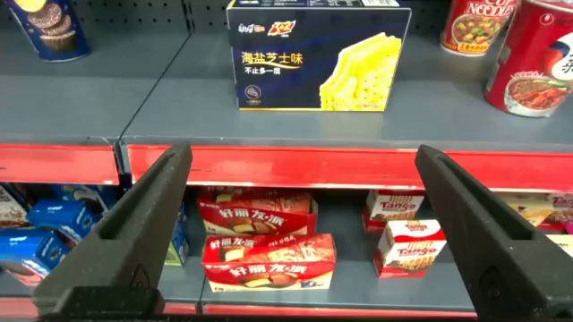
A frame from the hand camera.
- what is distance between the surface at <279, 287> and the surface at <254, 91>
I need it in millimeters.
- Straight line: 386 mm.
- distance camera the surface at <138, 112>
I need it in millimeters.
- I'd estimate 324 mm.
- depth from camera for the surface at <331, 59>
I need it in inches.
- Maybe 11.6 in.
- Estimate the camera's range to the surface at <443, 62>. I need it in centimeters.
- Around 43.3 cm.
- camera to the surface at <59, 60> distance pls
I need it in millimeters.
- Around 409 mm.
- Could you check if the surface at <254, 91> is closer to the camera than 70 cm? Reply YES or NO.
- YES.
